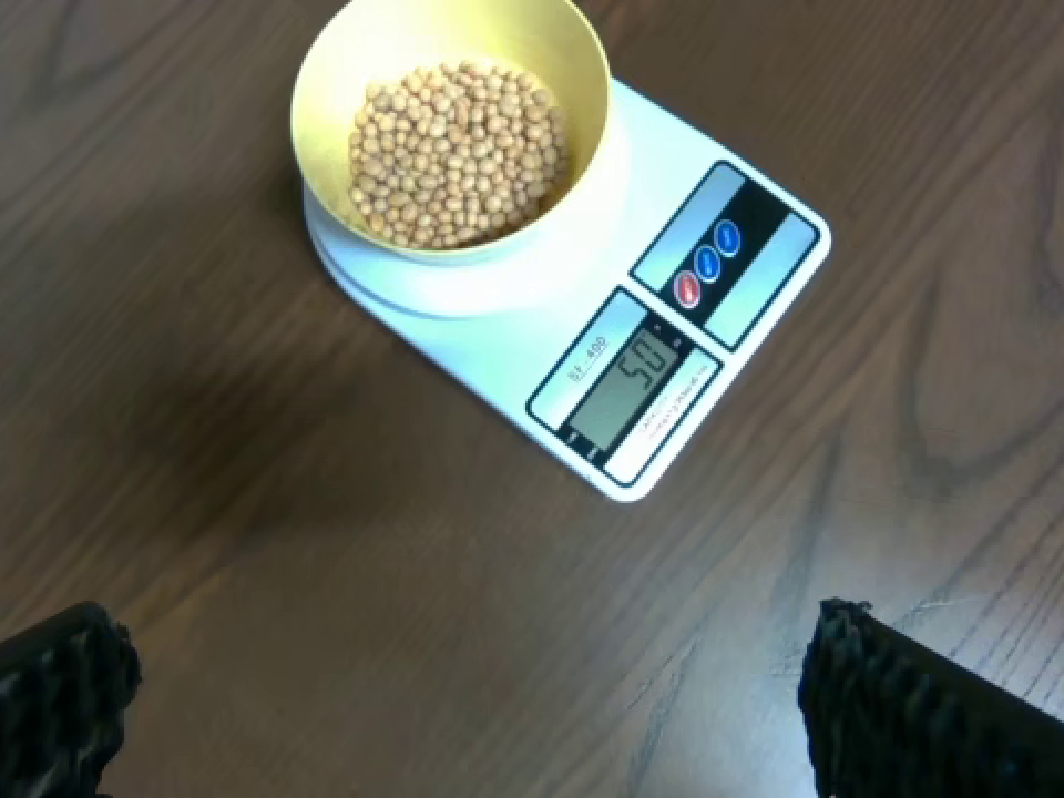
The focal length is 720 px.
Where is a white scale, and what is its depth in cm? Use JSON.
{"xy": [597, 331], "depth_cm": 30.3}
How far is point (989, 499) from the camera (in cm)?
29.1
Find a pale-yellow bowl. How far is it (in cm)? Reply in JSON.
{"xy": [386, 36], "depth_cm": 29.0}
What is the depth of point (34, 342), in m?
0.355
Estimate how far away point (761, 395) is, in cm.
31.0
